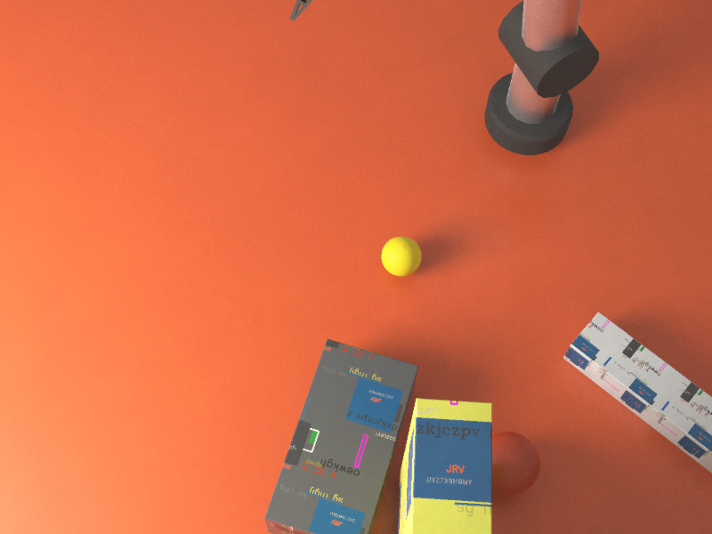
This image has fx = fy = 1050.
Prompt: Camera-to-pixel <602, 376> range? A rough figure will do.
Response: 982 mm

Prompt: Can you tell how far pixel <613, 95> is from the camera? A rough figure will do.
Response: 1150 mm

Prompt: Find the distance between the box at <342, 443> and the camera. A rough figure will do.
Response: 913 mm

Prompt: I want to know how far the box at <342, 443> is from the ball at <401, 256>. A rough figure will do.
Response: 203 mm

